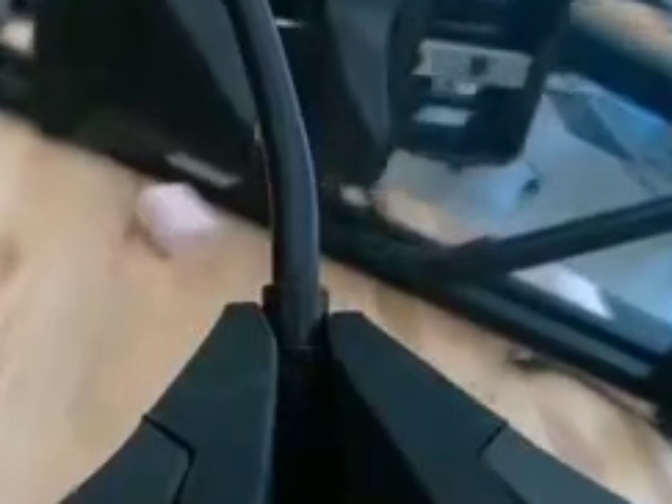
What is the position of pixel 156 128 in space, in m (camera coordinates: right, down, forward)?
(-0.037, -0.025, 0.178)

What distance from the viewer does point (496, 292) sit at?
736 mm

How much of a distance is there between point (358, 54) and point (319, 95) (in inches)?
0.48

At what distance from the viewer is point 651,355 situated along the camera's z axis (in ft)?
2.522

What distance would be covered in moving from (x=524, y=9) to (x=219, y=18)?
11.2 centimetres

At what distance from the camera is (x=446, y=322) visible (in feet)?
2.262

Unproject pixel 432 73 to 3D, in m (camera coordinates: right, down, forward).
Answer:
(0.026, -0.050, 0.253)

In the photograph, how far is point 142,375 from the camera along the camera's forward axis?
18.29 inches

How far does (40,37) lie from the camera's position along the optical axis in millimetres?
198

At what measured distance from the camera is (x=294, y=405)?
96 mm

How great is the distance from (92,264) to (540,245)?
0.338 m

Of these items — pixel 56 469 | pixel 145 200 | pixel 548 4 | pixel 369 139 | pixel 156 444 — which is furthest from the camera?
pixel 145 200

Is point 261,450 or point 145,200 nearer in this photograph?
point 261,450

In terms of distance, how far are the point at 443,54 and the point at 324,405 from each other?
0.173m

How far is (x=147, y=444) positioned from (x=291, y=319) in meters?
0.034

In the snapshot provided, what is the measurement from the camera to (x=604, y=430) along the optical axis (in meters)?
0.679

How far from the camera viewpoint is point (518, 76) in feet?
0.843

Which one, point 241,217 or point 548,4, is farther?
point 241,217

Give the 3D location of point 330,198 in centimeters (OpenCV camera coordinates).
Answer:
(-0.7, -4.3, 71.6)

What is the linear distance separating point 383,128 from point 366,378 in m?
0.085

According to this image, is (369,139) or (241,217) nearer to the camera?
(369,139)

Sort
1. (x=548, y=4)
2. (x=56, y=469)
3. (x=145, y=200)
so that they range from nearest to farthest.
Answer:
(x=548, y=4), (x=56, y=469), (x=145, y=200)

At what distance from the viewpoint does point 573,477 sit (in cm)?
7.0
